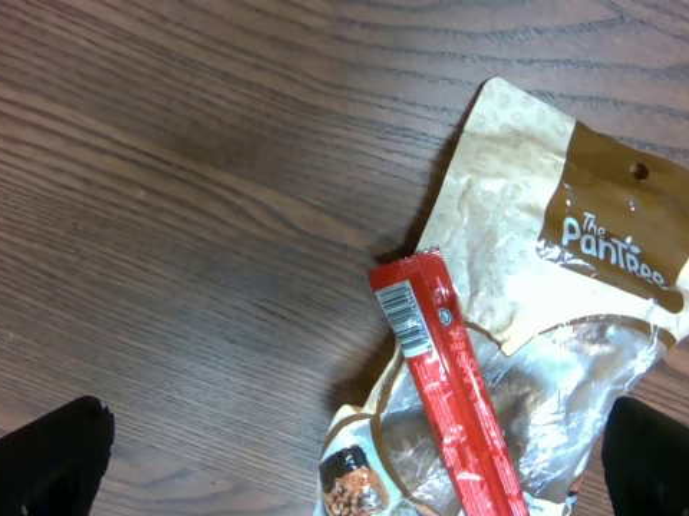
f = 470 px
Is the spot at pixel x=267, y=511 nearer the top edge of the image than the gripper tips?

No.

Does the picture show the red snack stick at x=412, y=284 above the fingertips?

Yes.

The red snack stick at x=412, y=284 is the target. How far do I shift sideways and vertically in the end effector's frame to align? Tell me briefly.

It's 2.8 centimetres right and 2.6 centimetres down.

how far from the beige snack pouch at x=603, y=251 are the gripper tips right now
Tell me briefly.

15.0 centimetres away.

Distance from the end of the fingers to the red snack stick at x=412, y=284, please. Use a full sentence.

The fingertips are 11.2 centimetres from the red snack stick at x=412, y=284.

